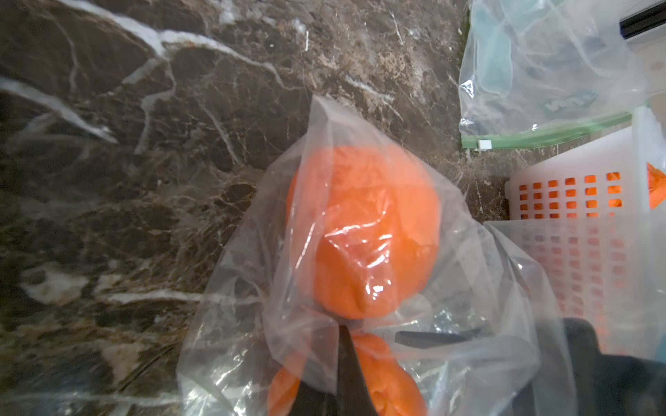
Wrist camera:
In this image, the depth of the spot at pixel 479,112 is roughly 243mm.
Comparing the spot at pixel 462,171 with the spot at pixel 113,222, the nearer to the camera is the spot at pixel 113,222.
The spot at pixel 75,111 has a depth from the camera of 91mm.
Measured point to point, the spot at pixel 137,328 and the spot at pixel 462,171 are 269mm apart.
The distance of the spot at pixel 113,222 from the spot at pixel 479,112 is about 302mm.
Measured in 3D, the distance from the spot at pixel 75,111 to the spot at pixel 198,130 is 42mm.
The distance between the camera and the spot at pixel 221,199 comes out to 117mm.
